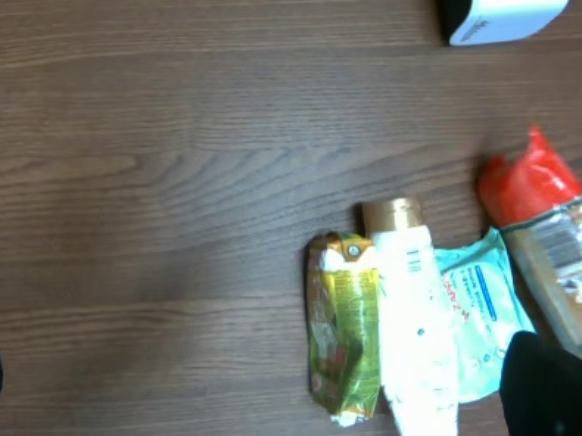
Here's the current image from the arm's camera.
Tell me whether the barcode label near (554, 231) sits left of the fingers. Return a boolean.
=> false
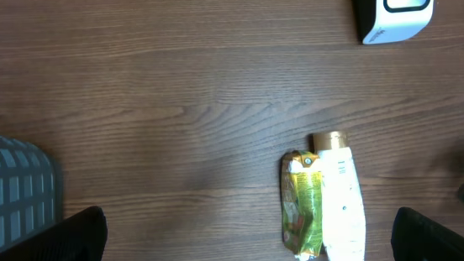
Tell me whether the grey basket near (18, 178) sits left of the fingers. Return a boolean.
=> true
